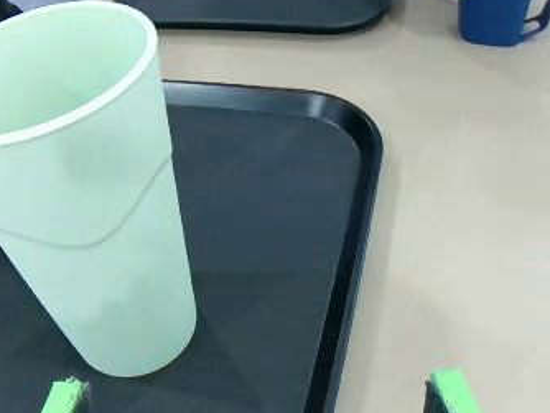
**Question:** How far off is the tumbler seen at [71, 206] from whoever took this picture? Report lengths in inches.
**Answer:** About 7.1 in.

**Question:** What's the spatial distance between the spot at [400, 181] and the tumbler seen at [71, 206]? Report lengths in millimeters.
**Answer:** 235 mm or so.

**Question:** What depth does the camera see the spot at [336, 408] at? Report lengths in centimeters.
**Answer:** It's roughly 26.7 cm from the lens.

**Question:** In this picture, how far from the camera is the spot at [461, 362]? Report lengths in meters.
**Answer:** It's about 0.278 m away.

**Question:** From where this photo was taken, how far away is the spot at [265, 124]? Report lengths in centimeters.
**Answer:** About 40.9 cm.

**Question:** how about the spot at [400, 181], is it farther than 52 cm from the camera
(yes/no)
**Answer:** no

